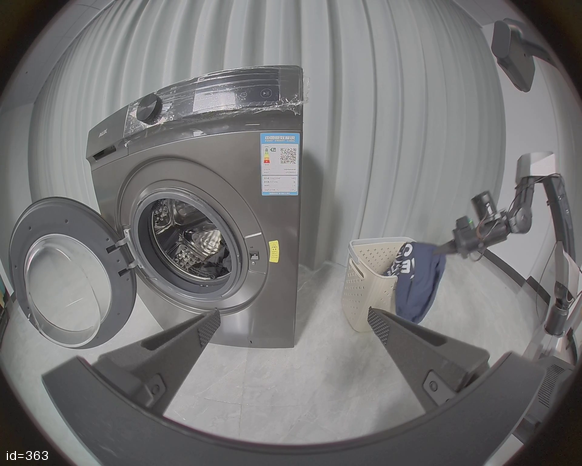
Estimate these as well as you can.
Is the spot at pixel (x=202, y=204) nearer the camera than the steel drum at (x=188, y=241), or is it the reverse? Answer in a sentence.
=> Of the spot at pixel (x=202, y=204) and the steel drum at (x=188, y=241), nearest the camera position is the spot at pixel (x=202, y=204).
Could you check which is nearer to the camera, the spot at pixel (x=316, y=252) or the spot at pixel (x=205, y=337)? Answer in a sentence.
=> Of the spot at pixel (x=205, y=337) and the spot at pixel (x=316, y=252), the one nearer the lens is the spot at pixel (x=205, y=337).
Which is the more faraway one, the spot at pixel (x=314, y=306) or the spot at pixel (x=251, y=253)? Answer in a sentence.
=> Ranking the spot at pixel (x=314, y=306) and the spot at pixel (x=251, y=253) by depth, the farther comes out as the spot at pixel (x=314, y=306).
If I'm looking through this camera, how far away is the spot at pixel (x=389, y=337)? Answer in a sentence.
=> The distance between the lens and the spot at pixel (x=389, y=337) is 2.7 in.
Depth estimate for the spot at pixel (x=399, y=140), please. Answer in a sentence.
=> From the viewpoint of this photo, the spot at pixel (x=399, y=140) is 26.4 in away.
